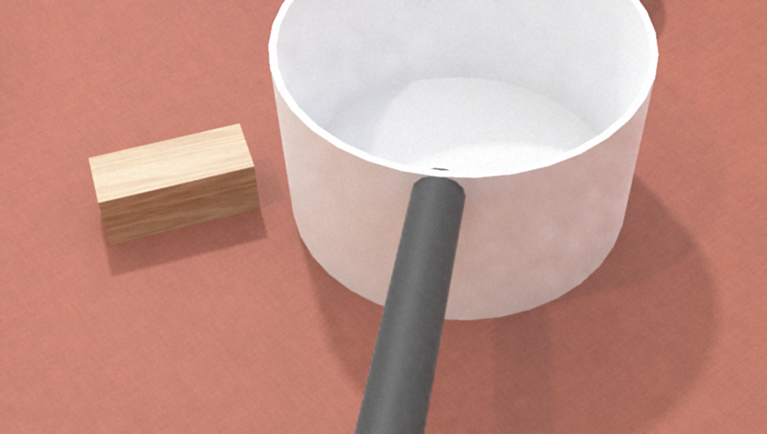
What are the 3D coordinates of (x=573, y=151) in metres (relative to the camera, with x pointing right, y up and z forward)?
(0.076, 0.026, 0.492)

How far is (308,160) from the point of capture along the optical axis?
1.721 ft

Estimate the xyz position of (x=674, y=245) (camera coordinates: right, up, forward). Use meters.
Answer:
(0.138, -0.014, 0.582)

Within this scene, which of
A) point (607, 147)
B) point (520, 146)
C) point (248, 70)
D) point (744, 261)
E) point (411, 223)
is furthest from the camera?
point (248, 70)

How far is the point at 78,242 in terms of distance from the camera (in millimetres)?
593

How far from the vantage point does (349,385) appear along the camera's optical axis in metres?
0.533

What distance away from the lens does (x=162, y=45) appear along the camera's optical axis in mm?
692

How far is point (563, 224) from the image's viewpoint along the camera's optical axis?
522 mm

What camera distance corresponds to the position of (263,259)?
1.912 feet

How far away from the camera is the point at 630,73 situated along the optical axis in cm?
57.2

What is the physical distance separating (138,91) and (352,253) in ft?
0.619

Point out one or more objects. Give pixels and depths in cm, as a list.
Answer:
- block (175, 183): 57.7 cm

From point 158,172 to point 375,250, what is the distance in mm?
120

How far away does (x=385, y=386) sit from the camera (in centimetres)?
39.2

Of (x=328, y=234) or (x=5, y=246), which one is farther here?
(x=5, y=246)

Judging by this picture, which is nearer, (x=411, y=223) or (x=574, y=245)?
(x=411, y=223)

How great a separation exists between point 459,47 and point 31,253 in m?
0.241

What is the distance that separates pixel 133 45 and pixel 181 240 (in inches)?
6.04
